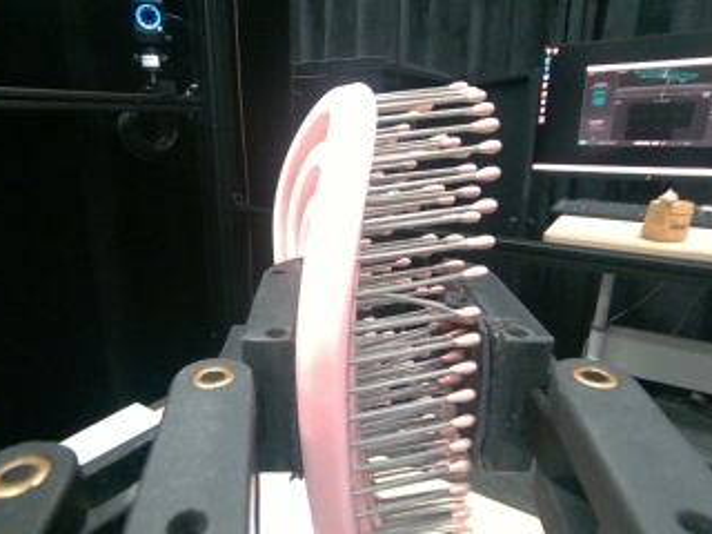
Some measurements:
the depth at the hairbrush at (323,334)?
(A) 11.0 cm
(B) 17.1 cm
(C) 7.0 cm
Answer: C
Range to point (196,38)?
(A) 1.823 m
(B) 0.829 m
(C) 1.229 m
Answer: C
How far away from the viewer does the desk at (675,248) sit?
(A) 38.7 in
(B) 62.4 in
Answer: A
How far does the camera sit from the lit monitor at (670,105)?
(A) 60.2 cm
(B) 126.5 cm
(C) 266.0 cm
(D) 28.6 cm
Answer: B
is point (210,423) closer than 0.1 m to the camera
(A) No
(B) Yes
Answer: B
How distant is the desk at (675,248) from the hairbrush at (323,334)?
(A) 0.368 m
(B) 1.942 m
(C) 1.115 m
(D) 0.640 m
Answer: C
